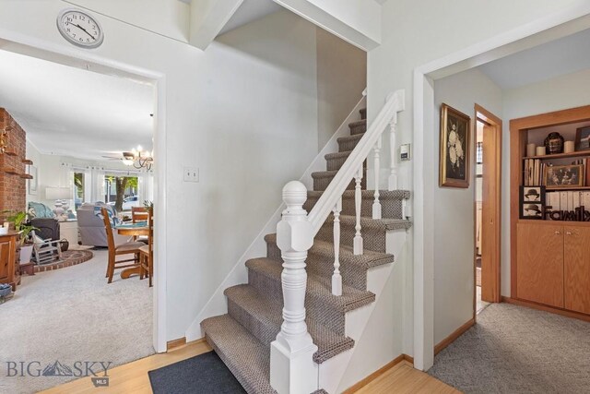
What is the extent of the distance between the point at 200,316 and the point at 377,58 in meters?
2.38

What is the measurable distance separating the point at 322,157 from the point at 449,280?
1637 mm

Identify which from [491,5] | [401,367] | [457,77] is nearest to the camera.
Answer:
[491,5]

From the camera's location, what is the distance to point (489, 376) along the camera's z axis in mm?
1747

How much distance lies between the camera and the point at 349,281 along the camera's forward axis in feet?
5.57

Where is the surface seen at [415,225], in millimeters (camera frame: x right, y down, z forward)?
(787, 187, 1820)

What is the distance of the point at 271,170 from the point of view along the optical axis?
8.54 ft

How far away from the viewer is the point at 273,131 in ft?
8.60

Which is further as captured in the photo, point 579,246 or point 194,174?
point 579,246

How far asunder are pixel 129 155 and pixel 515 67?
5.91 m

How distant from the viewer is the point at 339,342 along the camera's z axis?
1.42 m

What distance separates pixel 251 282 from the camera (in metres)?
2.33

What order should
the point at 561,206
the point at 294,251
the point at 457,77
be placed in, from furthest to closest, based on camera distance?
the point at 561,206
the point at 457,77
the point at 294,251

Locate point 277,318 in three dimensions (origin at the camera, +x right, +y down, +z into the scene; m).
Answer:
(-0.11, 0.75, 1.71)

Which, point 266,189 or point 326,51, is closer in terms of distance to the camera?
point 266,189

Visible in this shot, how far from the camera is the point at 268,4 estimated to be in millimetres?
2346

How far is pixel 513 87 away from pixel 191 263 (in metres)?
3.63

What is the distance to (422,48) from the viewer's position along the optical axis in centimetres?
181

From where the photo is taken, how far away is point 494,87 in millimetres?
2869

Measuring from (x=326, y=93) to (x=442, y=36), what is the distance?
1530 millimetres

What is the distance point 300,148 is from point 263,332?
5.76 feet

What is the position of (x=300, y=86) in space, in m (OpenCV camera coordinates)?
(0.06, -1.13, 2.85)

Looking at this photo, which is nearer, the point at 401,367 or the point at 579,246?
the point at 401,367
